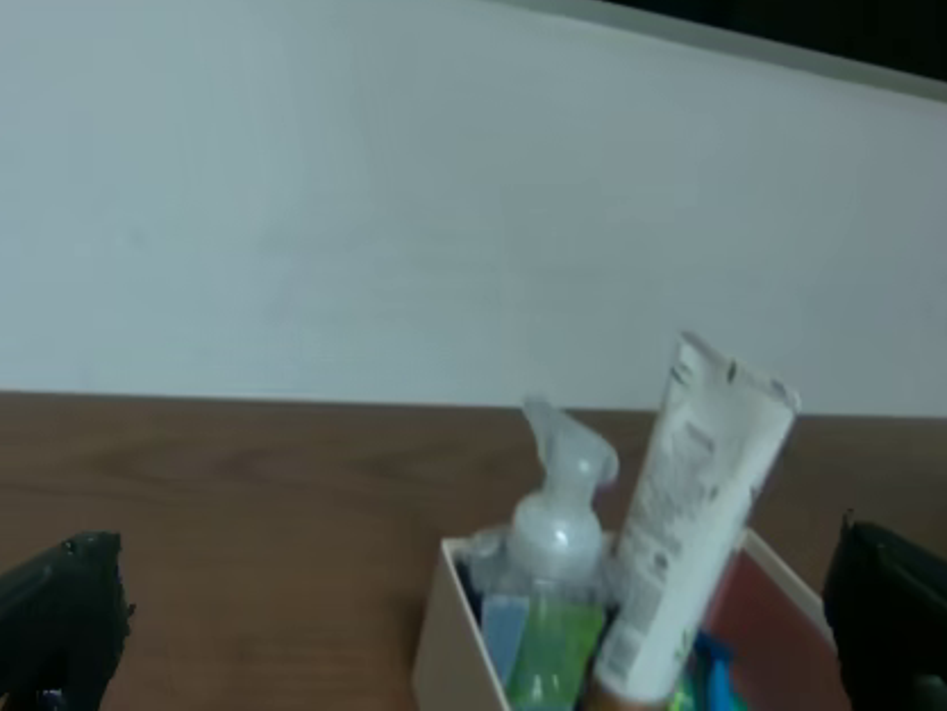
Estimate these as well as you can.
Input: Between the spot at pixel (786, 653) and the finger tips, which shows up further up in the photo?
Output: the finger tips
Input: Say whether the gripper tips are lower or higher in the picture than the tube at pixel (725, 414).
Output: lower
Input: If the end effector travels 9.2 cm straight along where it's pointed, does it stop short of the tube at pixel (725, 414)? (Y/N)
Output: Y
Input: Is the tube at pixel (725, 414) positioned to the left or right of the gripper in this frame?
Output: right
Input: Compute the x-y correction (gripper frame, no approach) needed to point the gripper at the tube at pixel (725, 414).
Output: right 12.1 cm / down 12.0 cm
